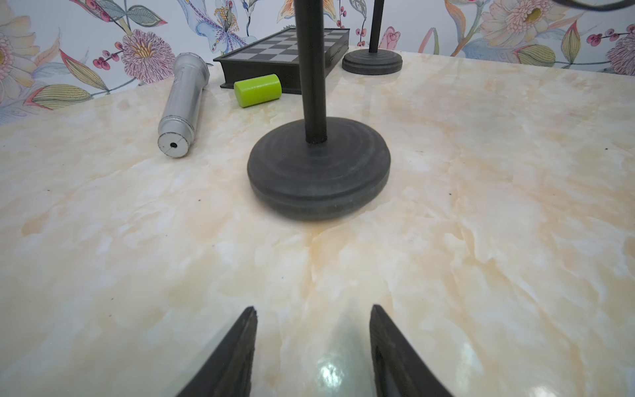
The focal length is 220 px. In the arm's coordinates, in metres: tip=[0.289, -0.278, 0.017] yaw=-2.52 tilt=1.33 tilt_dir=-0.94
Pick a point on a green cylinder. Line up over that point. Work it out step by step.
Green cylinder: at (258, 90)
Spot straight below the gripper: (315, 336)
Error right in the picture ~ -0.076 m
Error up in the picture ~ 0.272 m
Picture right, in the arm's axes = (cos(yaw), sin(yaw)) = (cos(-2.52), sin(-2.52)) = (-0.813, -0.582)
Picture up, in the arm's axes = (-sin(yaw), cos(yaw)) = (0.582, -0.813)
Move = error right * picture right + error up * picture up = -0.076 * (-0.813, -0.582) + 0.272 * (0.582, -0.813) = (0.220, -0.177) m
Target = tip + move = (0.289, -0.278) + (0.220, -0.177) = (0.509, -0.455) m
Distance to move = sqrt(0.220**2 + (-0.177)**2) = 0.282 m
Already lined up (within 0.02 m)? 0.282 >= 0.02, so no
